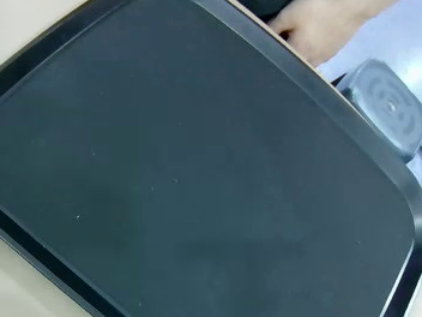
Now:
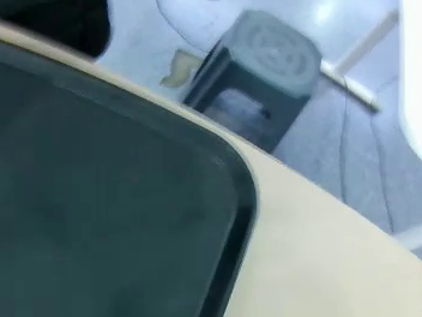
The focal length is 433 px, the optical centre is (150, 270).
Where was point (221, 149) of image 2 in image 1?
[408, 188]
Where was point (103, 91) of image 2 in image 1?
[325, 100]
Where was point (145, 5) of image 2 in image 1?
hidden
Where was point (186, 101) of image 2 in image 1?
hidden
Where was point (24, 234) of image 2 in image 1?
[244, 211]
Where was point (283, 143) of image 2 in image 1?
hidden
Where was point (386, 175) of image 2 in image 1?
out of view
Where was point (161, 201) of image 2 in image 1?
[360, 218]
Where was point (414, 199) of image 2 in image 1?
out of view
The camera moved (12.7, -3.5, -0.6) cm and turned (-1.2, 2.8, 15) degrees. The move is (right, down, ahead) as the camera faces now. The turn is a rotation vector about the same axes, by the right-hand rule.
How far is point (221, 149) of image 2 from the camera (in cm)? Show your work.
Same point in image 1: (408, 188)
Lens distortion: too large to triangulate
Depth by eye ≈ 34.6 cm
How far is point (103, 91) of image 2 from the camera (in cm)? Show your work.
Same point in image 1: (325, 100)
Lens distortion: too large to triangulate
Depth by eye ≈ 33.3 cm
